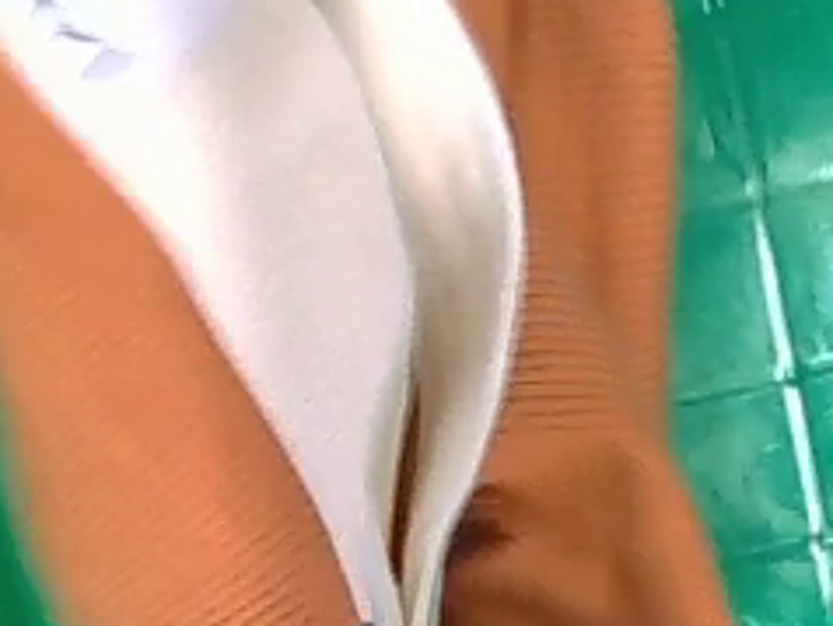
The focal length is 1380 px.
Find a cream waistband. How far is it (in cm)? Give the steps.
Pixel: (348, 257)
Edge pixels: (133, 204), (459, 22)
Size in the image = √((459 − 133)² + (204 − 22)²) = 373 px
Physical size ≈ 4.1 cm
Distance = focal length × physical size / size in the image = 1380 × 4.1 / 373 = 15.2 cm
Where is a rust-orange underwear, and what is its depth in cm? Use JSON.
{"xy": [575, 257], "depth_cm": 17.3}
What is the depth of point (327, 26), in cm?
14.6
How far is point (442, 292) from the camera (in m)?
0.15
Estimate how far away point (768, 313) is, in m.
0.20
